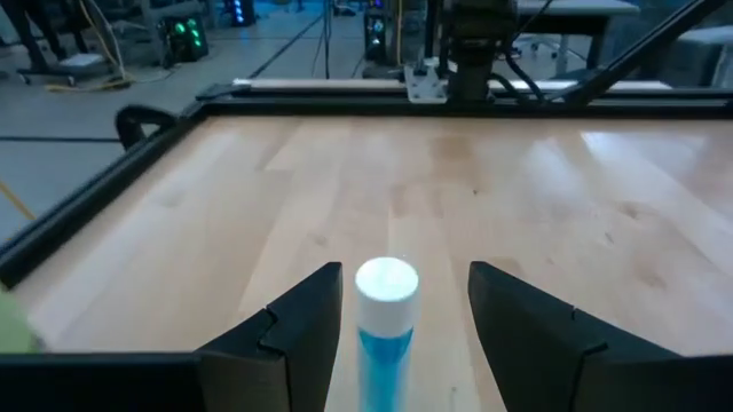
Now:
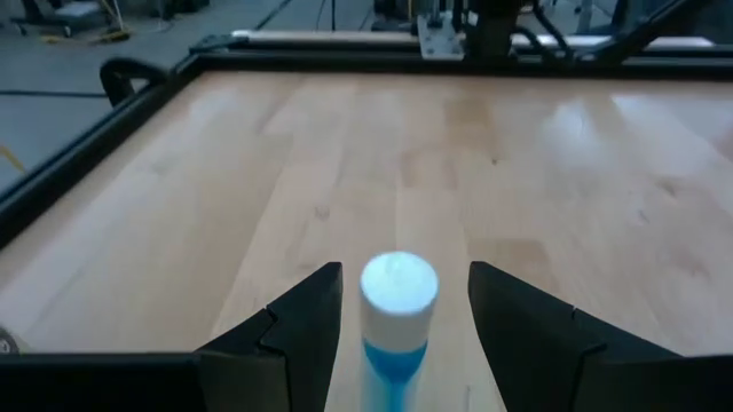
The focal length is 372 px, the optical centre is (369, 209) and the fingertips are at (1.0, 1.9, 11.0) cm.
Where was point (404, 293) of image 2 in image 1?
[393, 284]
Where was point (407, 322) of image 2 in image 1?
[394, 307]
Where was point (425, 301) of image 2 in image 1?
[408, 290]
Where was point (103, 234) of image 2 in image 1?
[120, 261]
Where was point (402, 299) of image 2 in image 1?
[391, 289]
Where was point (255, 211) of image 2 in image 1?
[260, 239]
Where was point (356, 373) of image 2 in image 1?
[353, 377]
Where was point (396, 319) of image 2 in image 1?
[385, 305]
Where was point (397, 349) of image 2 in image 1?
[387, 334]
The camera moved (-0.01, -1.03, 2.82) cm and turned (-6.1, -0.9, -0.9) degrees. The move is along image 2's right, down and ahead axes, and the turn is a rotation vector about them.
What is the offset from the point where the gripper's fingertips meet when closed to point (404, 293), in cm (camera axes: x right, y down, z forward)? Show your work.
In image 1: (393, 284)
Lens distortion: small
Corrected for the turn = (393, 284) rotated by (6.1, 0.9, 0.9) degrees = (398, 244)
Shift in y = 244 - 293 = -49 px
Pixels from centre = 244 - 209 = 35 px
Depth = (focal length * move down - pixels from centre * move ahead) / shift = (372 * (-1.03) - 35 * 2.82) / (-49) = (-383.16 - 98.7) / (-49) = -481.86 / (-49) = 9.8 cm
Right of the camera = (x - centre x) * depth / focal length = (404 - 369) * 9.8 / 372 = 0.9 cm
Down from the camera = (y - centre y) * depth / focal length = (293 - 209) * 9.8 / 372 = 2.2 cm
From the fingertips = (right, down, depth) - fingertips = (0.9, 2.2, 9.8) - (1.0, 1.9, 11.0) = (-0.1, 0.3, -1.2) cm
Between the fingers? yes
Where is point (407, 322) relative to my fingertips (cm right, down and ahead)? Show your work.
In image 1: (394, 307)
Lens distortion: small
Corrected for the turn = (394, 307) rotated by (6.1, 0.9, 0.9) degrees = (398, 266)
Shift in y = 266 - 322 = -56 px
Pixels from centre = 266 - 209 = 57 px
Depth = (focal length * move down - pixels from centre * move ahead) / shift = (372 * (-1.03) - 57 * 2.82) / (-56) = (-383.16 - 160.74) / (-56) = -543.9 / (-56) = 9.7 cm
Right of the camera = (x - centre x) * depth / focal length = (407 - 369) * 9.7 / 372 = 1.0 cm
Down from the camera = (y - centre y) * depth / focal length = (322 - 209) * 9.7 / 372 = 2.9 cm
From the fingertips = (right, down, depth) - fingertips = (1.0, 2.9, 9.7) - (1.0, 1.9, 11.0) = (0.0, 1.0, -1.3) cm
Between the fingers? yes
